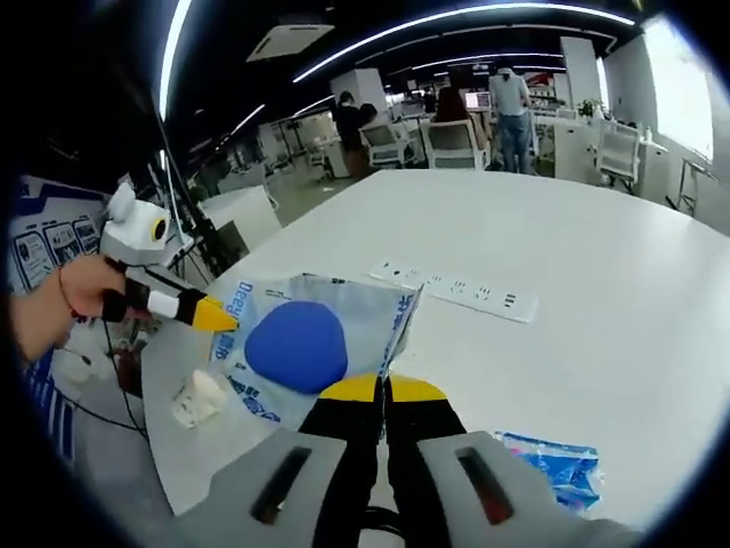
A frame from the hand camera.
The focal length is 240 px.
I'd like to know the distance between the spot at (395, 284) and the spot at (518, 198). Use centimetres. Digits only.
Answer:
42.6
Say the depth of the spot at (518, 198). Use centimetres. Digits only.
Answer:
54.3
The spot at (349, 330) to the spot at (376, 313), how far, in centimetres? Digits only.
Answer:
2.2
The spot at (203, 343) is less than 80cm from camera, true? Return a boolean.
Answer:
True
Does the spot at (345, 182) lie farther from the camera than the spot at (349, 330)? Return a boolean.
Answer:
True
How far back from the lens is the spot at (395, 284), in centimetres? Digits only.
Answer:
40.1
